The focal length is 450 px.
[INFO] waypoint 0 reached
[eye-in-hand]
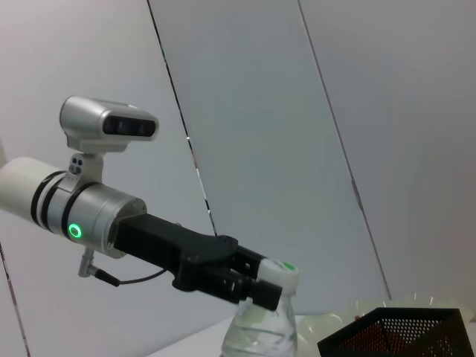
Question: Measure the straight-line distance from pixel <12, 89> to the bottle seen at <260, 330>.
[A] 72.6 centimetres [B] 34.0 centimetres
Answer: [A]

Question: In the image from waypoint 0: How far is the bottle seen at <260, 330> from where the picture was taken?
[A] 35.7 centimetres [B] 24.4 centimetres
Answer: [A]

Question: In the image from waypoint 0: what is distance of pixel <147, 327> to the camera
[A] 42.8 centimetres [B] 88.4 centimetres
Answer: [B]

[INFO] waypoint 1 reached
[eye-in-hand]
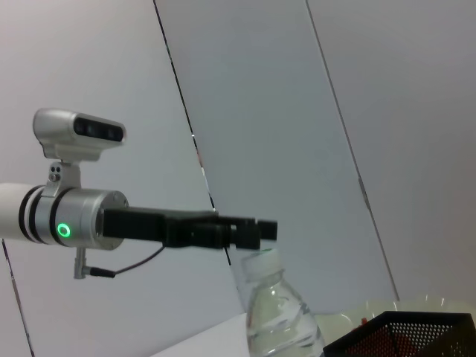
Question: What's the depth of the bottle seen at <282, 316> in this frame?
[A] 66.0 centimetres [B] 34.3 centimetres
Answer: [B]

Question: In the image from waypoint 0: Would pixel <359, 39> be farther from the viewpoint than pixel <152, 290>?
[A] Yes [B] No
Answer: [B]

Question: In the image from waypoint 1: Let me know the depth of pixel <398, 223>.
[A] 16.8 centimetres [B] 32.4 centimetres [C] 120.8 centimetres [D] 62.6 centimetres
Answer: [D]

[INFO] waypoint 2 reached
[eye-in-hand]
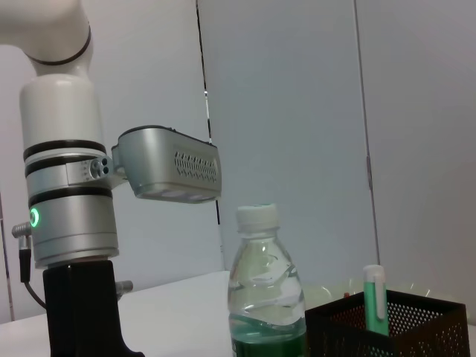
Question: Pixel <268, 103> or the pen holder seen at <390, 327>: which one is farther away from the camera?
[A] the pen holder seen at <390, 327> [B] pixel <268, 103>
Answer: [B]

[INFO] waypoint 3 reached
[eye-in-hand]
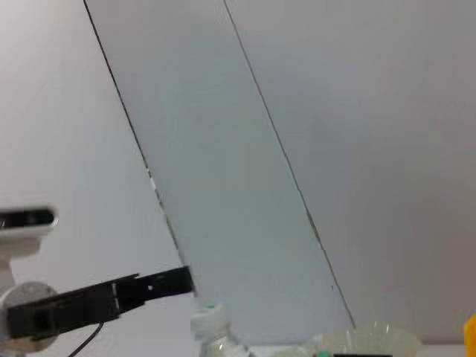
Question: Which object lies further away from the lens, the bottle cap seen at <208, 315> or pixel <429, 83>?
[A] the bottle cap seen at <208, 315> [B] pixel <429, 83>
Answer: [B]

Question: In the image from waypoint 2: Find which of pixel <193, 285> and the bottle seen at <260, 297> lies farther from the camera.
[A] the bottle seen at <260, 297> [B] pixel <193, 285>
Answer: [B]

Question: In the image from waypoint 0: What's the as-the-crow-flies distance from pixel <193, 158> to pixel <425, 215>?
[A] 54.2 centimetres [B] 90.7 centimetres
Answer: [A]

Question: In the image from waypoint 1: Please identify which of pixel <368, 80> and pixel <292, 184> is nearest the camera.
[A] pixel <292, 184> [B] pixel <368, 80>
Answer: [B]

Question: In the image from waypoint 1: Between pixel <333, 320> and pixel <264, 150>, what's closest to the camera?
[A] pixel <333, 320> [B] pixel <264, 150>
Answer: [A]

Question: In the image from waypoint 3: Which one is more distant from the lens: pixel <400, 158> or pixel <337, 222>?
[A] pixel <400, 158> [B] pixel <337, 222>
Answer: [B]

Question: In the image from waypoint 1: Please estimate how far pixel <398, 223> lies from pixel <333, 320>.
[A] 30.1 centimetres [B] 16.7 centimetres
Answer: [B]

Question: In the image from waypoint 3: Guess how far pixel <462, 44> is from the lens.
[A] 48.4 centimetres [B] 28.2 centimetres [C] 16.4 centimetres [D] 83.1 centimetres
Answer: [A]

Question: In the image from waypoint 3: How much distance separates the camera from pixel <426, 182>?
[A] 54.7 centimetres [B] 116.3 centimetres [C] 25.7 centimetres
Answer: [A]

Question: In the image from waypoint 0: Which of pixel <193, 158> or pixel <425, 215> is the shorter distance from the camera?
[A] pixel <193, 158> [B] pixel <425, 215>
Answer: [B]

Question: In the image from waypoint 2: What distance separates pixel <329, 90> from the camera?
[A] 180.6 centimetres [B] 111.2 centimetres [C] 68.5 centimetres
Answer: [C]

